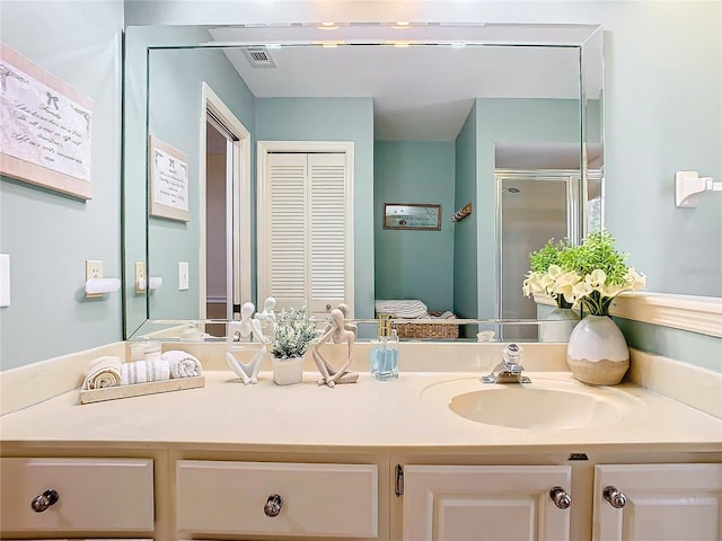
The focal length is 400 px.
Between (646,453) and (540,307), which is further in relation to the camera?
(540,307)

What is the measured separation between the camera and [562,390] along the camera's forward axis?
122 cm

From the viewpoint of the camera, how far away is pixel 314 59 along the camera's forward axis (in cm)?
144

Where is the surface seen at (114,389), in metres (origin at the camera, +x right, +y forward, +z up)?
(-0.69, 1.12, -0.34)

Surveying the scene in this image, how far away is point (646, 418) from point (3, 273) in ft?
5.16

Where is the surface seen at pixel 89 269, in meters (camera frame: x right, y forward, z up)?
(-0.84, 1.24, 0.00)

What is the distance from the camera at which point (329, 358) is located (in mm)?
1407

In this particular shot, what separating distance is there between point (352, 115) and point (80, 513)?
139 centimetres

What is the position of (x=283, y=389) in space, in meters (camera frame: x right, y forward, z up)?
(-0.23, 1.21, -0.36)

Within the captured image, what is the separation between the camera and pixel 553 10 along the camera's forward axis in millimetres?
1433

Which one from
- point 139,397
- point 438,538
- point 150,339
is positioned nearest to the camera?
point 438,538

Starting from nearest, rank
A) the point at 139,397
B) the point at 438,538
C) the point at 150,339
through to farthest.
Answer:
the point at 438,538, the point at 139,397, the point at 150,339

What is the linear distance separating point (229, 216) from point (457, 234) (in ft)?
2.80

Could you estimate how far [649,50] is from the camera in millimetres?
1434

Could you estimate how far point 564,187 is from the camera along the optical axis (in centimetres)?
146

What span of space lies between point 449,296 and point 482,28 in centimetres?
96

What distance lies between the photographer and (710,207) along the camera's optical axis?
1458 millimetres

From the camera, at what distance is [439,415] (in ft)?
3.23

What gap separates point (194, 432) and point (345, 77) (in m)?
1.25

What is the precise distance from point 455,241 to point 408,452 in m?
0.85

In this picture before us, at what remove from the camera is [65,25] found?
1.14 metres

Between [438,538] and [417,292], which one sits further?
[417,292]

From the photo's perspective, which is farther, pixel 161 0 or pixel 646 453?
pixel 161 0
